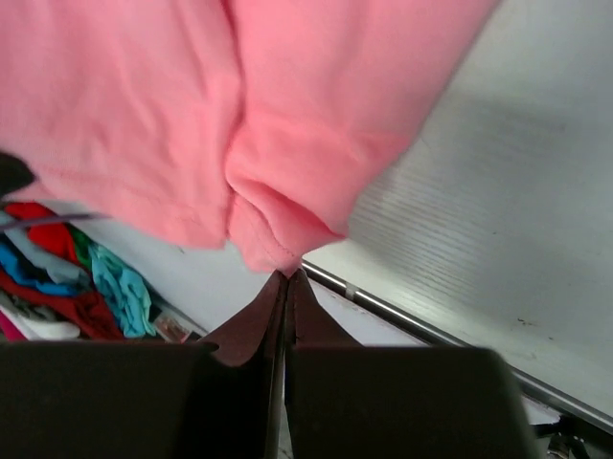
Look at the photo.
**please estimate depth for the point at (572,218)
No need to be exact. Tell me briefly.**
That's 0.11m.

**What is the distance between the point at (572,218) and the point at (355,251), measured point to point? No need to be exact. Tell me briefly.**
About 0.09m, straight-line.

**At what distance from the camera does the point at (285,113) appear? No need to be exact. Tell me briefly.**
Depth: 0.13m.

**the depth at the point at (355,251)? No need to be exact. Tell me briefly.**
0.18m from the camera.

